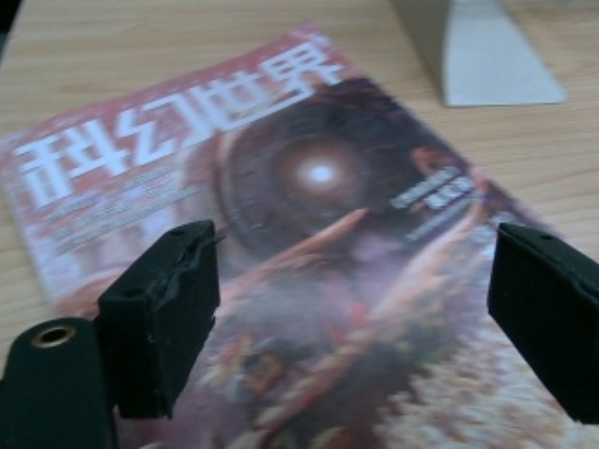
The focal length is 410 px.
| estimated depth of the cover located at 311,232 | 7.2 in |
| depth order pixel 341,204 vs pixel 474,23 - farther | pixel 474,23 |
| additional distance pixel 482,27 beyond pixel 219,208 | 4.1 in |
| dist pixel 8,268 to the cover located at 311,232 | 4.9 in |
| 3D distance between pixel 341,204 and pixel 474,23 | 8.0 in |
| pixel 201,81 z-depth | 9.3 in |
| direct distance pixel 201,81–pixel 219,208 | 3.7 in |
